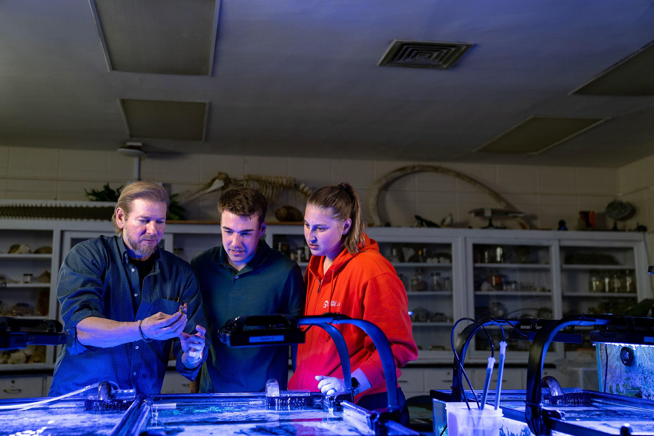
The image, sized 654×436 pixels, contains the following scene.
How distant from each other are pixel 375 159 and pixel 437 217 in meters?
0.90

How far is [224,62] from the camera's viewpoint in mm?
3193

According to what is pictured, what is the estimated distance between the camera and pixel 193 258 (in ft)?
7.36

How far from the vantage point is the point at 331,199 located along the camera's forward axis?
197 centimetres

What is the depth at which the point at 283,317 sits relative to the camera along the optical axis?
1243 millimetres

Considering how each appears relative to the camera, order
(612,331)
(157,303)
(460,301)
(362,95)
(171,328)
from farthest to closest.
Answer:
1. (460,301)
2. (362,95)
3. (157,303)
4. (171,328)
5. (612,331)

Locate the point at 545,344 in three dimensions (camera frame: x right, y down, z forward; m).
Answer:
(0.48, 0.28, 1.17)

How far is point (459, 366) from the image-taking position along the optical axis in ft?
5.01

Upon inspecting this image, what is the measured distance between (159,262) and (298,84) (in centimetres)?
190

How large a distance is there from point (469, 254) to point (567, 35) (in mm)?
2587

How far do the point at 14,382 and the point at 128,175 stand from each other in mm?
2029

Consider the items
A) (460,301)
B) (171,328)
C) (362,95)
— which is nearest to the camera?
(171,328)

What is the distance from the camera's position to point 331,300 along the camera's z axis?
1942 millimetres

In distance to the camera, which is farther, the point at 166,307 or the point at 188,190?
the point at 188,190

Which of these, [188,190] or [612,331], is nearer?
[612,331]

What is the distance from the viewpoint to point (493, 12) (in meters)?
2.62

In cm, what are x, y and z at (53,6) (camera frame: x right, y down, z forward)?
(-129, -100, 254)

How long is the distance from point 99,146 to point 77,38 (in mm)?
2293

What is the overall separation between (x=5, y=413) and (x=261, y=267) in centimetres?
102

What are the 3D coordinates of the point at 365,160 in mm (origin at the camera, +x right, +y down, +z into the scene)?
(401, -592, 5543)

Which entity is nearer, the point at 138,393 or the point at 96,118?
the point at 138,393

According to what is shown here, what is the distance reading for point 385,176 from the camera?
215 inches

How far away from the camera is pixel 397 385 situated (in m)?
1.34
